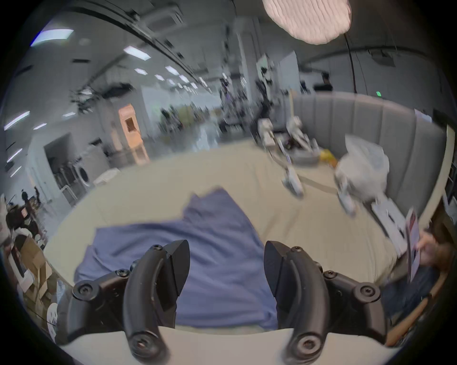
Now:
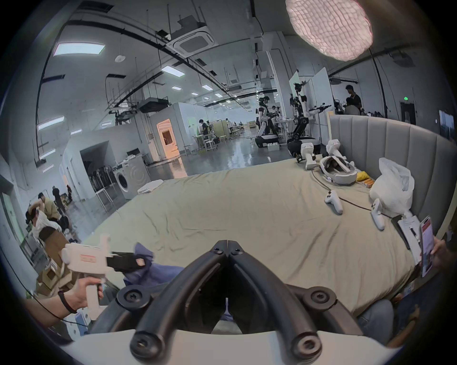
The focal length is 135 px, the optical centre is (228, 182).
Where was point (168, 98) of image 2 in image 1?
[131, 82]
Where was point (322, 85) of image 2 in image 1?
[290, 70]
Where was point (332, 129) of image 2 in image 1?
[294, 108]
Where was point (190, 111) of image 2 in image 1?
[153, 95]
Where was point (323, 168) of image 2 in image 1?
[281, 146]
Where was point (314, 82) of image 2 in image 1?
[281, 67]
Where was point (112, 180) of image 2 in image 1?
[75, 175]
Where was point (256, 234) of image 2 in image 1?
[199, 221]
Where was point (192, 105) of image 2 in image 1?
[155, 89]
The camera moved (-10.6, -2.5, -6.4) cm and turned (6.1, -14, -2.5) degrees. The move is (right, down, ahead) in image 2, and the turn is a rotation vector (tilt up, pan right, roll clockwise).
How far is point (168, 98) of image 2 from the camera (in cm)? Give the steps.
In image 1: (131, 82)
Lens distortion: too large to triangulate
Depth ≈ 619.3 cm
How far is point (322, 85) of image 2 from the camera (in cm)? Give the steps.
In image 1: (290, 70)
Lens distortion: too large to triangulate
Depth ≈ 187.5 cm
